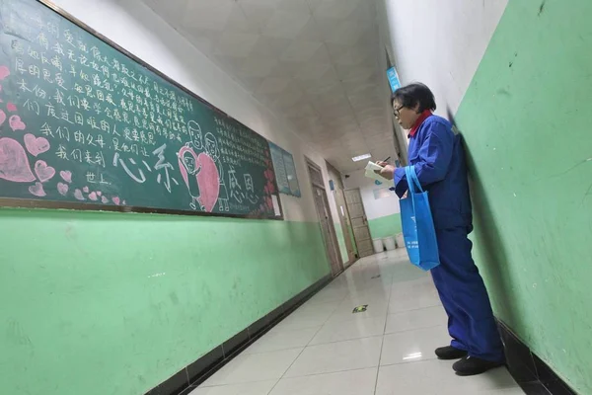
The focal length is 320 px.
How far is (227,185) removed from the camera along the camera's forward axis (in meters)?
2.87

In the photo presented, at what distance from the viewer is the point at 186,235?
7.10ft

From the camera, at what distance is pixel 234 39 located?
321 centimetres

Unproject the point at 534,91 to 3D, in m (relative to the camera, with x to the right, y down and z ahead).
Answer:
(0.50, -0.22, 0.68)

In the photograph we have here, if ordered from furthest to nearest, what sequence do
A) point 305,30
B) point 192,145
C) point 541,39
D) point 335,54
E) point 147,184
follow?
point 335,54 → point 305,30 → point 192,145 → point 147,184 → point 541,39

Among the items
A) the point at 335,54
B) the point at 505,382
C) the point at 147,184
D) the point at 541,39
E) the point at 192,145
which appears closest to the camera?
the point at 541,39

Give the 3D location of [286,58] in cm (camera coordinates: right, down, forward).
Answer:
(-11, -164, 377)

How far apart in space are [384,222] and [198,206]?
9121 mm

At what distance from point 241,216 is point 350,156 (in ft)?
21.3

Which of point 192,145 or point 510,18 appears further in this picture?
point 192,145

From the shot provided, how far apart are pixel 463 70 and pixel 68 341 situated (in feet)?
6.01

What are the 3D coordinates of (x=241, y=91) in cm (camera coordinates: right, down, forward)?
(-70, -135, 406)

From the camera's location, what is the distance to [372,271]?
213 inches

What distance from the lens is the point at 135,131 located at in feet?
6.53

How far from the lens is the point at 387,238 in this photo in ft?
33.0

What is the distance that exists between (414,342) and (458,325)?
435 mm

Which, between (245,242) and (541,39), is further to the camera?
(245,242)

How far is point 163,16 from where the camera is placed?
272 cm

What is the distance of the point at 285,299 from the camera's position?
3.41 meters

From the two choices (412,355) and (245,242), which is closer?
(412,355)

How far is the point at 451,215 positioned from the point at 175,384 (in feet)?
5.43

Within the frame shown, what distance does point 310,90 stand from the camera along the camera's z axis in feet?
15.4

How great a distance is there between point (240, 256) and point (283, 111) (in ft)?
10.1
